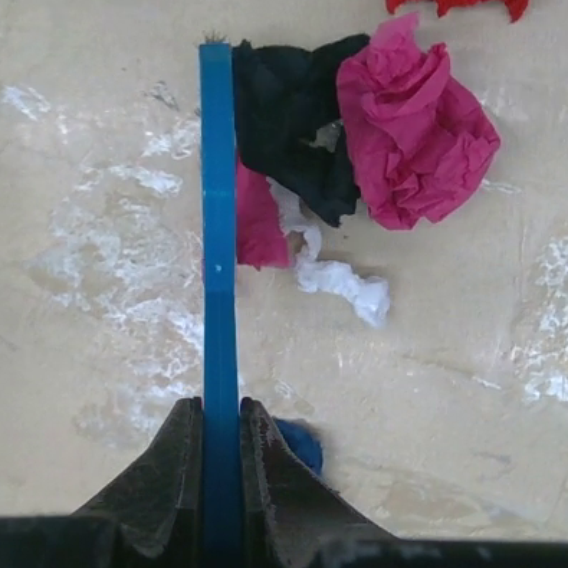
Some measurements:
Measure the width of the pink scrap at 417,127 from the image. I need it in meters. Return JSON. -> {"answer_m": 0.048}
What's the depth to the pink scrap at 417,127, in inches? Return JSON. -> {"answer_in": 8.8}
